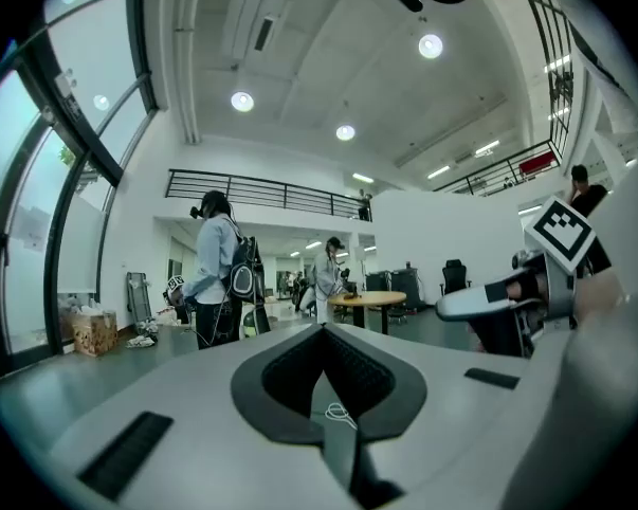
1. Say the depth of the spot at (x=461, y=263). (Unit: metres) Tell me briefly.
3.07 m or so.
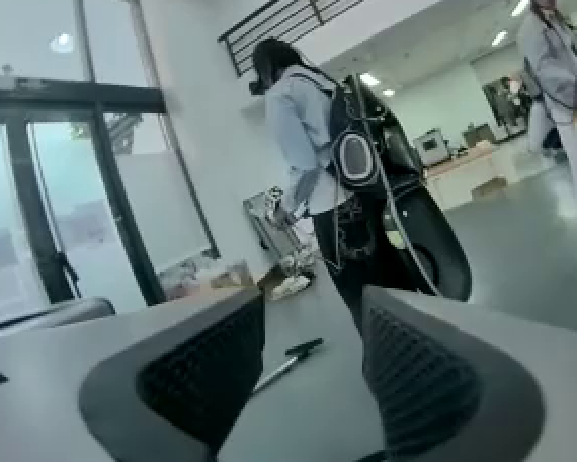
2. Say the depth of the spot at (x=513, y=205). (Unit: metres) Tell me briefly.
2.72 m or so.
